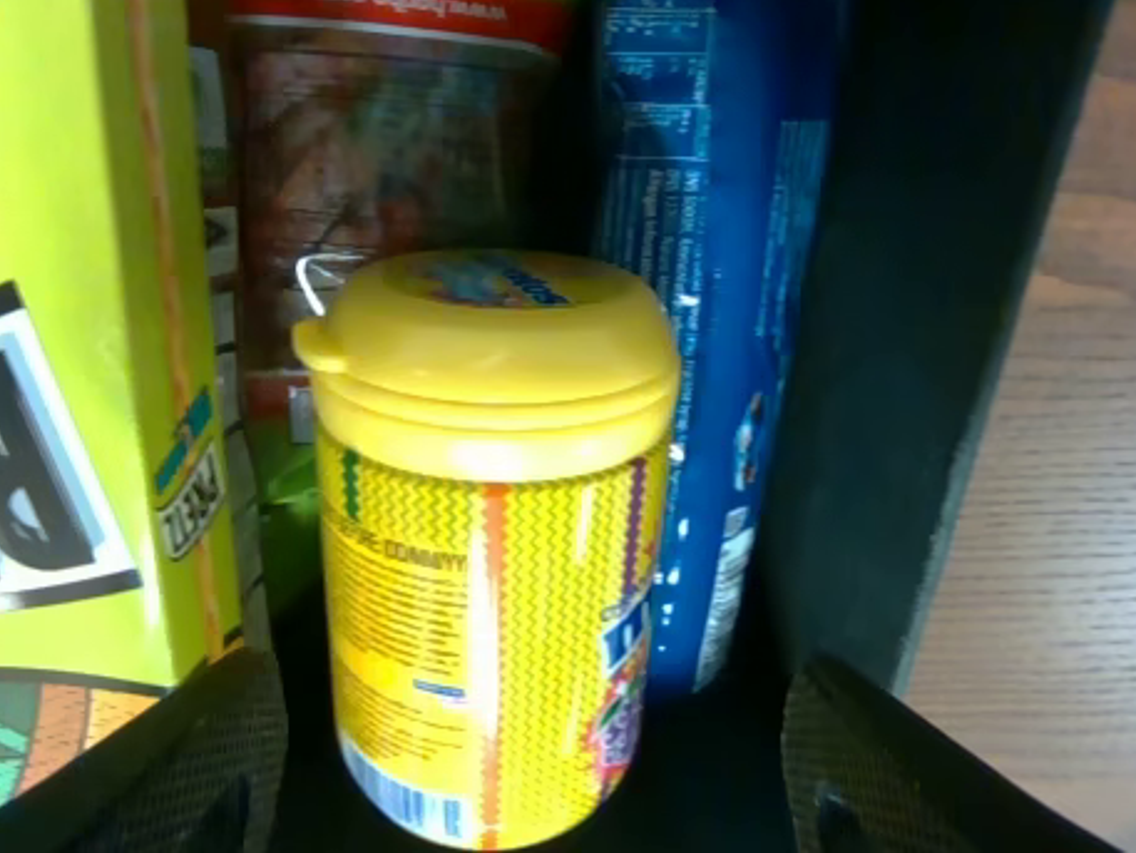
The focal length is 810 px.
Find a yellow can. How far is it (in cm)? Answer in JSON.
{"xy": [485, 354], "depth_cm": 10.2}
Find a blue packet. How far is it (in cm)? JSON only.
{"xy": [724, 23], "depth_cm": 12.7}
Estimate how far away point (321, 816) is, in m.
0.150
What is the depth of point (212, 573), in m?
0.117
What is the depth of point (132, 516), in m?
0.099
